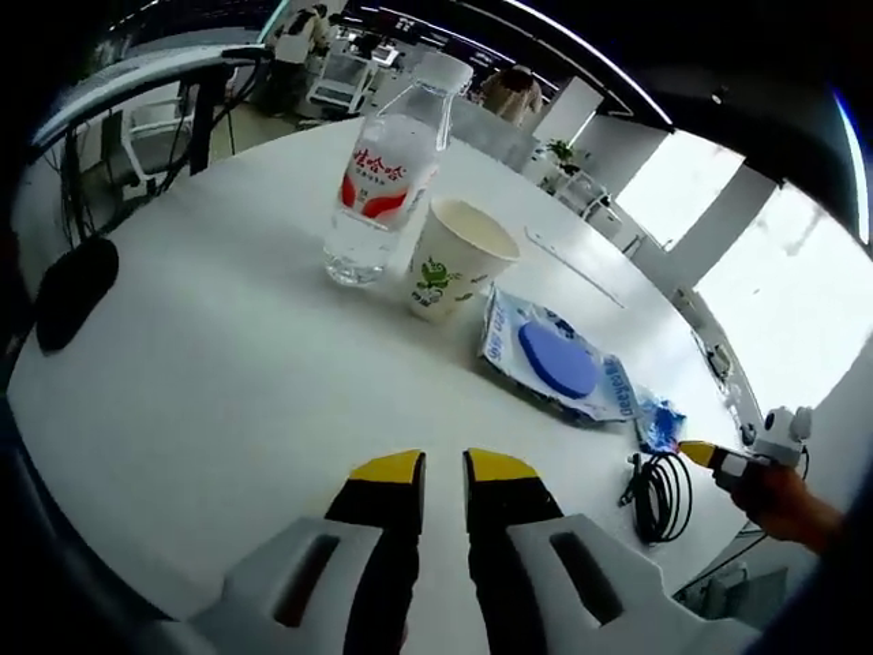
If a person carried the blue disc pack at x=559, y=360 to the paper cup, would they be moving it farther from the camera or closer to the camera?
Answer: closer
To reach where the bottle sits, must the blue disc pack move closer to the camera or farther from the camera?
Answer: closer
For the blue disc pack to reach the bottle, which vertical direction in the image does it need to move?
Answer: up
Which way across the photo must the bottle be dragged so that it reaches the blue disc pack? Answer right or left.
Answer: right
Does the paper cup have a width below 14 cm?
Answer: yes
